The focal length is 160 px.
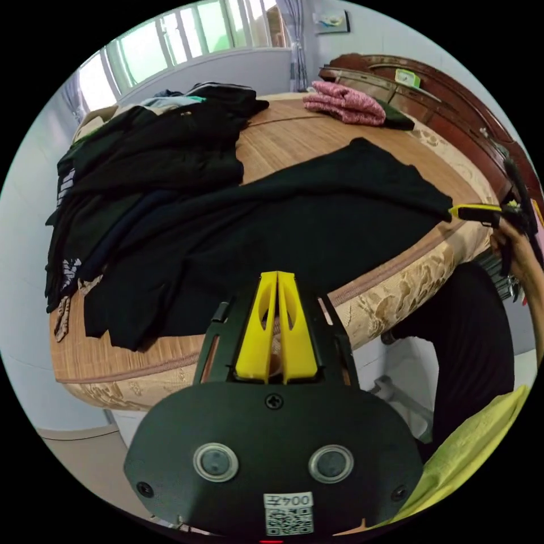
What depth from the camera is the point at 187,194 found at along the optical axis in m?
0.272

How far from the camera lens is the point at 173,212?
260mm

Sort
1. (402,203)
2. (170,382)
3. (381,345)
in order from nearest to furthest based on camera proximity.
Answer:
1. (170,382)
2. (402,203)
3. (381,345)

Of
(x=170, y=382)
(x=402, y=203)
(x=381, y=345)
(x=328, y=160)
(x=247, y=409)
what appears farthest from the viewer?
(x=381, y=345)

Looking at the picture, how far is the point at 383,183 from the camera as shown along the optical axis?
10.75 inches

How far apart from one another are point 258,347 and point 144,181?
0.364 meters

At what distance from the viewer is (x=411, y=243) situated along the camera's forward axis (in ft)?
0.704

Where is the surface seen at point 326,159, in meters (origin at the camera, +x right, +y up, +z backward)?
(0.120, 0.267, -0.297)

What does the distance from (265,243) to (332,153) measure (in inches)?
12.17

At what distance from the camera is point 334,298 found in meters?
0.198

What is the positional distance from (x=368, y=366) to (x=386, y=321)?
1.996ft

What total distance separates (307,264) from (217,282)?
0.427ft

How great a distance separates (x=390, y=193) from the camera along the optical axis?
259 mm

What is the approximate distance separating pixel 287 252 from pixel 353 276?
100mm

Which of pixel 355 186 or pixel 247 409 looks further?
pixel 355 186

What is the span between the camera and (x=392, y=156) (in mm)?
311

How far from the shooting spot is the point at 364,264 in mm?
210

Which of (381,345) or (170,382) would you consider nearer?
(170,382)

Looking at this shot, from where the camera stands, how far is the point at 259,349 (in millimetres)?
69

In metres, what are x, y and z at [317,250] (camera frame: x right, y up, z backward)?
(0.063, 0.037, -0.223)

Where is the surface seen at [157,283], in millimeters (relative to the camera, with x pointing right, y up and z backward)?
(-195, -11, -227)

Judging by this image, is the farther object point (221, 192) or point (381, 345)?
point (381, 345)

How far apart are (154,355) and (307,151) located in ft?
1.845
